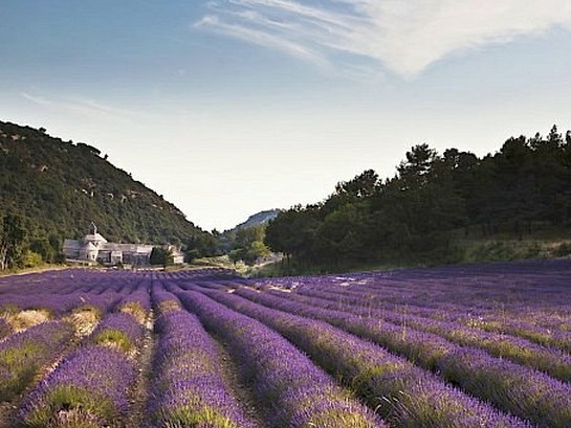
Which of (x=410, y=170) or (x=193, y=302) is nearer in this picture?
(x=193, y=302)

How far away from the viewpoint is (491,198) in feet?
160

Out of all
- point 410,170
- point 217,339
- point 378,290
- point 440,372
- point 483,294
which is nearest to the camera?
point 440,372

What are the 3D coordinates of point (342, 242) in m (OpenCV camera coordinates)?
(5.68, 2.85, 53.94)

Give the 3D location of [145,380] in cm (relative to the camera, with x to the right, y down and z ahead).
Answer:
(-229, 273, 891)

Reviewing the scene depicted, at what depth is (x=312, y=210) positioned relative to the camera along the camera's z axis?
75.1 meters

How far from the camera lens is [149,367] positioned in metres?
9.98

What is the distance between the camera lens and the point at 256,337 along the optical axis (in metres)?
10.6

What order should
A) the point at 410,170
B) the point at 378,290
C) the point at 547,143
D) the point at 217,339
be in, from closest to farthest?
1. the point at 217,339
2. the point at 378,290
3. the point at 547,143
4. the point at 410,170

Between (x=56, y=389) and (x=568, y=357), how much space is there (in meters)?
6.59

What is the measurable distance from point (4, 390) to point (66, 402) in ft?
6.54

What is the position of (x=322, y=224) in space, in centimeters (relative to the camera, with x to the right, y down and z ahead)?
(414, 120, 6068)

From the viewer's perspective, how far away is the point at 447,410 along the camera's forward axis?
195 inches

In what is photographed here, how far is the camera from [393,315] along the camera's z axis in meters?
14.1

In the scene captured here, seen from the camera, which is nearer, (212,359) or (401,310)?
(212,359)

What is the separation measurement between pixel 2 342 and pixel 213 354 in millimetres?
3686

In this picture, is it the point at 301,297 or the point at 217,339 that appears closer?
the point at 217,339

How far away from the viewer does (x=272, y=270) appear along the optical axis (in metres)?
69.7

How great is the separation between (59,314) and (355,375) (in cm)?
1340

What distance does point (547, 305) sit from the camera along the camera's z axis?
1512 cm

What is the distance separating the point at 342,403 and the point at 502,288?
18.4m

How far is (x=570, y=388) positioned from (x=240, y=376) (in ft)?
17.0

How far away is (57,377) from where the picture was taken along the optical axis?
6591 mm
